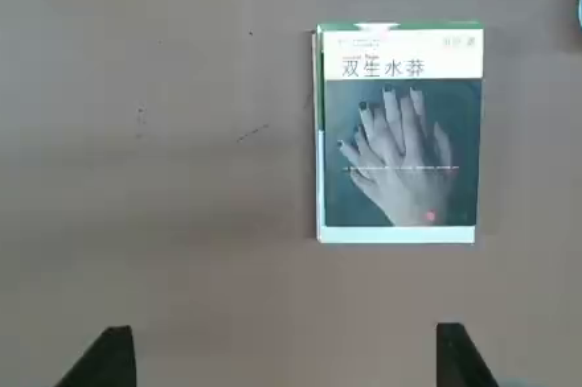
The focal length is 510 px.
gripper pushed 20 cm where it points... still short of the book at (x=398, y=131)? Return a boolean.
Answer: True
How far is the book at (x=398, y=131) laterally from where the fingertips are? (in centimetres) Tell me briefly.
Answer: Best guess: 9 cm right.
